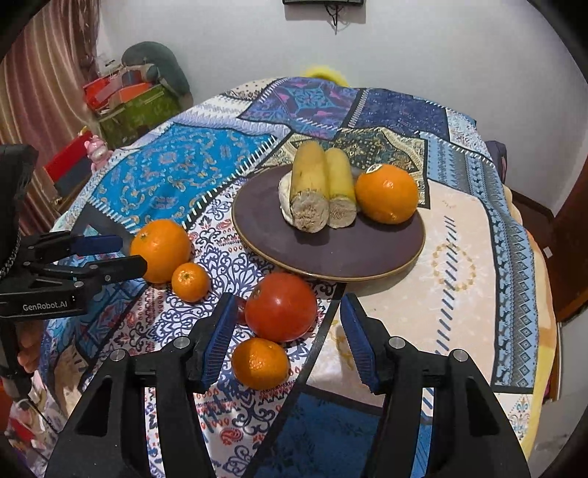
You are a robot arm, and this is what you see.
### How much is the width of the red tomato near (280, 307)?
[1] 6.9 centimetres [2] 4.4 centimetres
[2]

### Verify: width of the peeled pale fruit segment near (309, 186) > 6 centimetres?
[1] Yes [2] No
[2]

### When you look at this picture and think about how far things are from the camera, which would you say is nearer, the brown plate near (368, 249) or the red tomato near (280, 307)?
[1] the red tomato [2] the brown plate
[1]

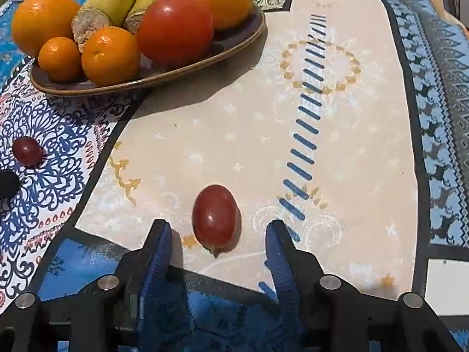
### How much is the width of the dark red grape near (215, 217)?
2.0 centimetres.

### When you look at this picture and think about how far things are from the camera, which would you say is nearer, the patchwork cloth near (356, 128) or the dark red grape near (215, 217)?
[1] the patchwork cloth [2] the dark red grape
[2]

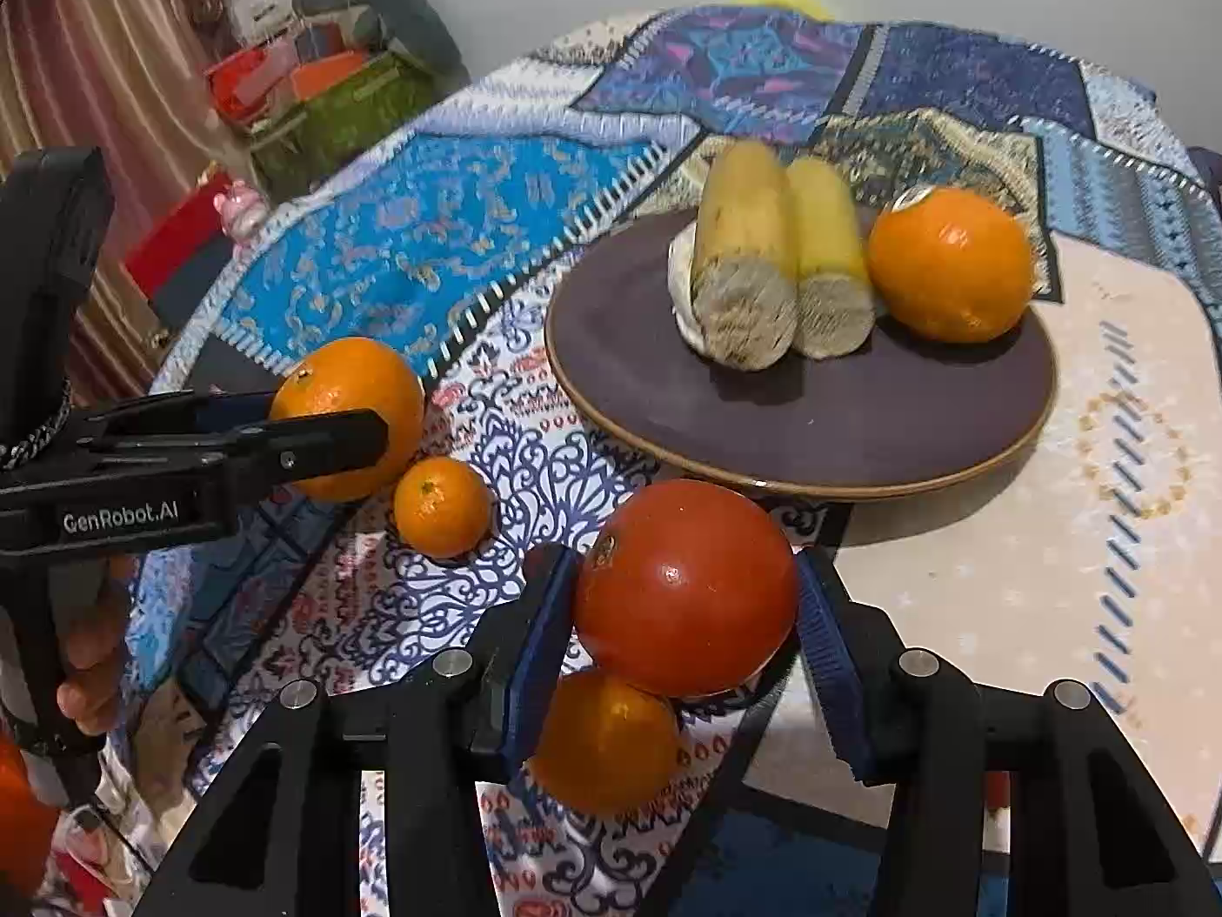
### When you look at this picture and think about how far things are from the camera, which would you say is nearer, the large orange near (949, 260) or the red tomato near (688, 582)?
[1] the red tomato [2] the large orange
[1]

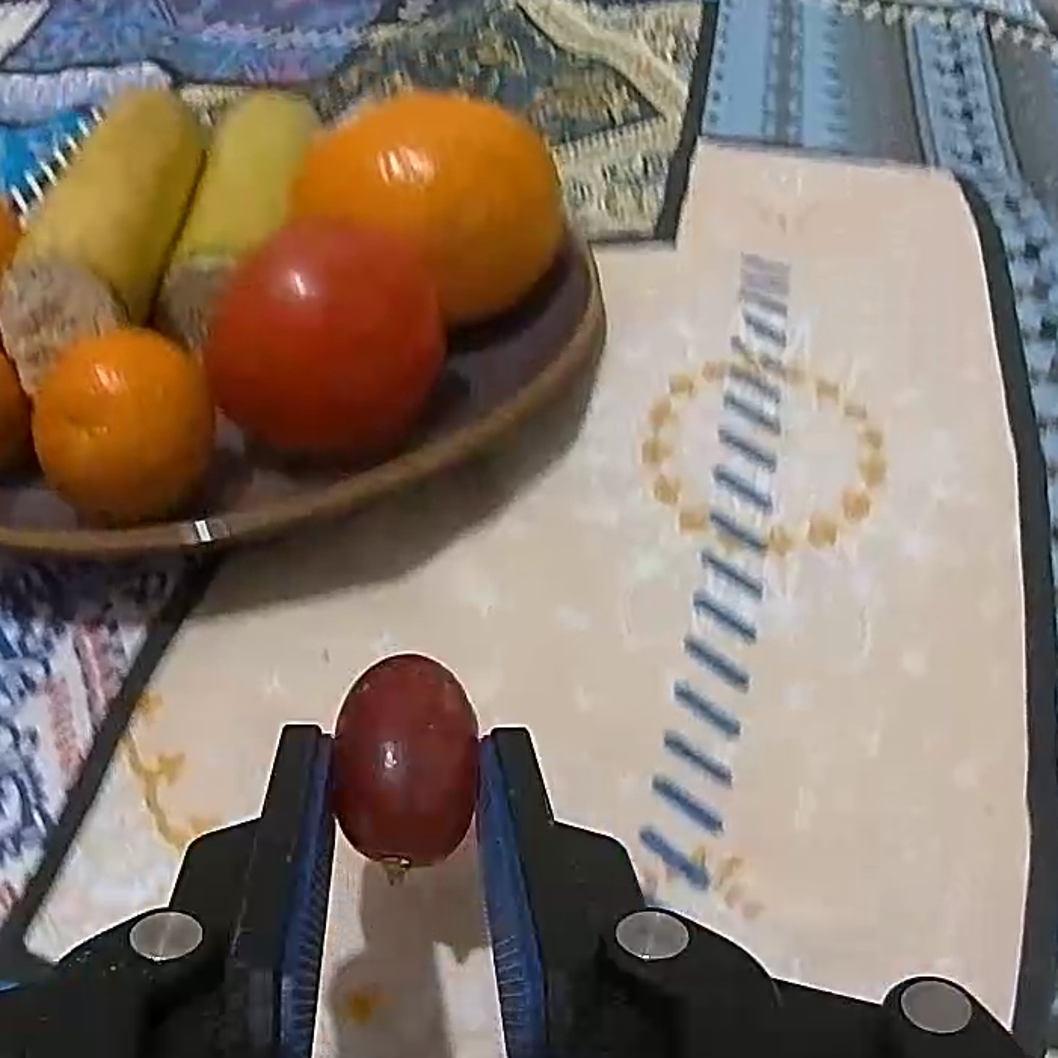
### When you look at this picture and think about how far things are from the camera, which would you say is nearer, the dark red grape near (408, 735) or the brown plate near (509, 367)?
[1] the brown plate [2] the dark red grape
[2]

